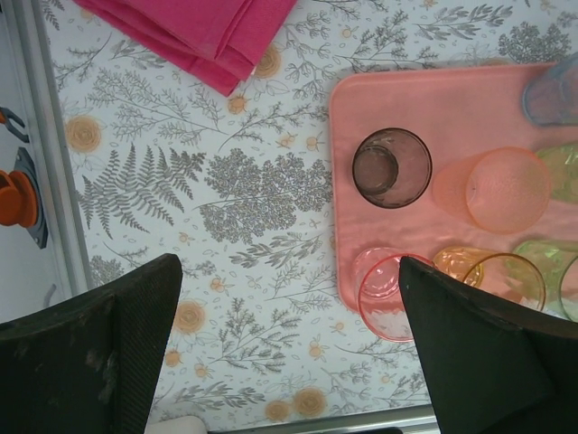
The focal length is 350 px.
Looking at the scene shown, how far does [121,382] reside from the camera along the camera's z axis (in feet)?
0.321

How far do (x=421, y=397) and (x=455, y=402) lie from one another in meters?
0.395

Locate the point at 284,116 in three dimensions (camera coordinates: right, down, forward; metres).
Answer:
(-0.001, -0.113, 0.395)

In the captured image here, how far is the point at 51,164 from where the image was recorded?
16.46 inches

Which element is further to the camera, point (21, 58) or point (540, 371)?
point (21, 58)

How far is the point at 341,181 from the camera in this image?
400mm

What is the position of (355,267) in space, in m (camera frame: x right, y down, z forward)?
(0.081, 0.057, 0.410)

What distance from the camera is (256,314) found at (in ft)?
1.371

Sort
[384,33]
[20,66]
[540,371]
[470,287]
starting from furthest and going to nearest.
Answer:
[20,66], [384,33], [470,287], [540,371]

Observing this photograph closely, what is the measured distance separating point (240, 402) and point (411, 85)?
42.2 cm

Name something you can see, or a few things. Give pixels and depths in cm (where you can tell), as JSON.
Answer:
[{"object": "pink glass", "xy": [393, 293]}, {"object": "tray", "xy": [406, 100], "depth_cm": 39.2}]

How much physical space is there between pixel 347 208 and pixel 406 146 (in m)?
0.097

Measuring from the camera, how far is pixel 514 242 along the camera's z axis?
411 mm

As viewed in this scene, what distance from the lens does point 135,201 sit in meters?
0.402

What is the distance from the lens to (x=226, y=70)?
1.207ft

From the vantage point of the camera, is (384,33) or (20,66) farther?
(20,66)

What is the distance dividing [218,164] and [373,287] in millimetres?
228

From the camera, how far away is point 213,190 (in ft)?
1.319
